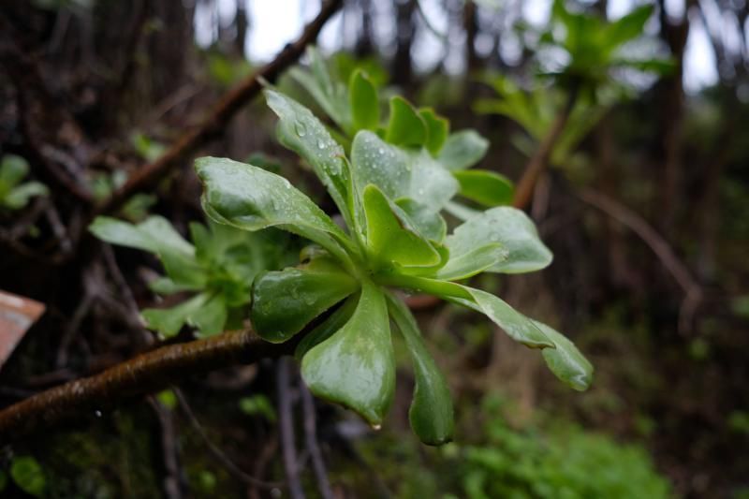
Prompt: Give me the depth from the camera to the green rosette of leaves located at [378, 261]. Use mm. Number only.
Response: 232

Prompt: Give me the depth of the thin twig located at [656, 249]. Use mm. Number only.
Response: 501

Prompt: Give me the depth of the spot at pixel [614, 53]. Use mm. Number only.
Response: 456

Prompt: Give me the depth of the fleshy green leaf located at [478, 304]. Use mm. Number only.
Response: 212

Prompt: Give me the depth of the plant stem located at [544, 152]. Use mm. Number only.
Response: 473

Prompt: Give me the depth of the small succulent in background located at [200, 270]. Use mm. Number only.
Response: 296

